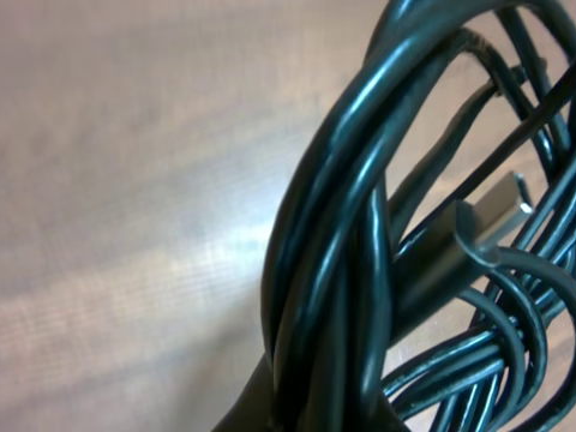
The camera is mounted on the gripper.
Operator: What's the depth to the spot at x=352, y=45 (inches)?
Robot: Close to 14.8 inches.
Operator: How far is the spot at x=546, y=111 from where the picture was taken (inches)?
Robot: I'd say 4.1 inches.
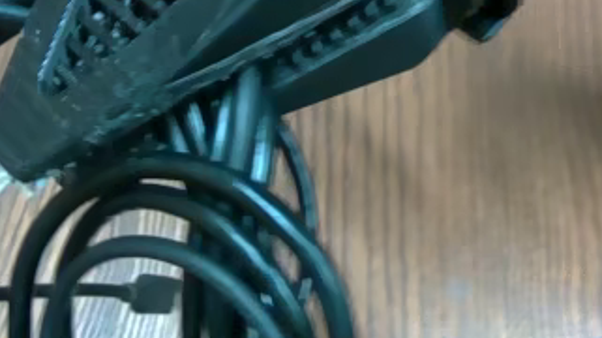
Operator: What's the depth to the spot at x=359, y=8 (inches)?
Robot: Close to 4.3 inches.
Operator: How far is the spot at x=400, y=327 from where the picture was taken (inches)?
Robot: I'd say 11.7 inches.
